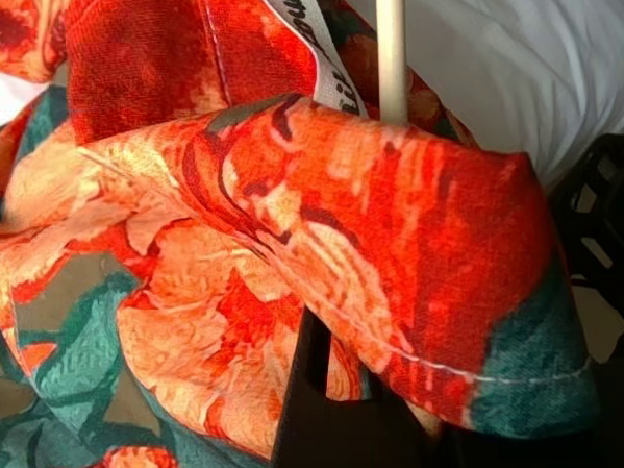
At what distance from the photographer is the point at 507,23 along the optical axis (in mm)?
528

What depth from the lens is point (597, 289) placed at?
0.502 m

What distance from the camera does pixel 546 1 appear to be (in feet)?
1.819

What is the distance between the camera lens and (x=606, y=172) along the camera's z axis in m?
0.530
